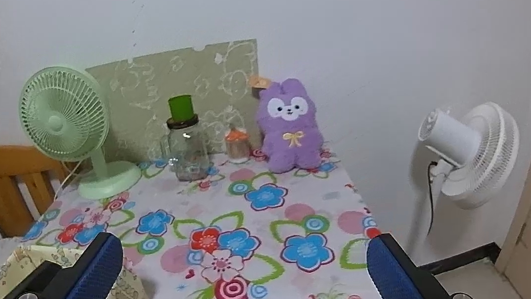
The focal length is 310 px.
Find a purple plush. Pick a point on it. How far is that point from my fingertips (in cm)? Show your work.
Where the fingertips would meet: pixel (246, 234), depth: about 12.9 cm
Purple plush: pixel (286, 111), depth: about 67.1 cm
Ahead = object depth - fingertip depth = 67.1 - 12.9 = 54.2 cm
Right of the fingertips: about 9.3 cm
Down from the fingertips: about -12.2 cm
Distance = sqrt(ahead^2 + right^2 + down^2) = sqrt(54.2^2 + 9.3^2 + (-12.2)^2) = 56.3 cm
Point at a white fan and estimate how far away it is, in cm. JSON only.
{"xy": [478, 149], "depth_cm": 58.6}
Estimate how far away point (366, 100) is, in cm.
75.6
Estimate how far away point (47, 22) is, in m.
0.652
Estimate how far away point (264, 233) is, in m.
0.485
